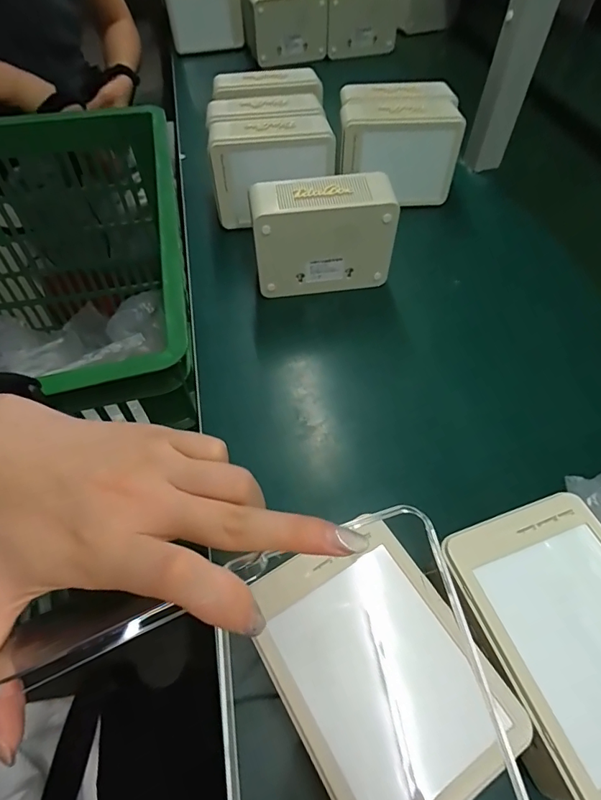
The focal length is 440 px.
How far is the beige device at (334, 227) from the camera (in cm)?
45.5
